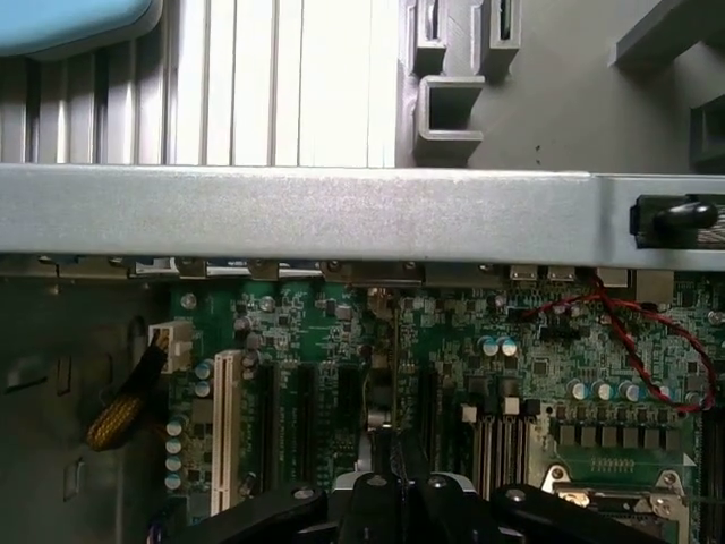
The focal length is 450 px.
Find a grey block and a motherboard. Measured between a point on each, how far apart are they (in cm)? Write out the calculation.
Grey block: pixel (446, 99), depth ≈ 21.6 cm
Motherboard: pixel (514, 396), depth ≈ 22.1 cm
Difference in the image plane ≈ 15.0 cm
Depth difference = 22.1 - 21.6 = 0.5 cm
Total distance = √(difference in the image plane² + depth difference²) = √(15.0² + 0.5²) = 15.0 cm
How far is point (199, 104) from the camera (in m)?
0.252
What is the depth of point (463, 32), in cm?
24.2
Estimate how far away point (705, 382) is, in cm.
22.4
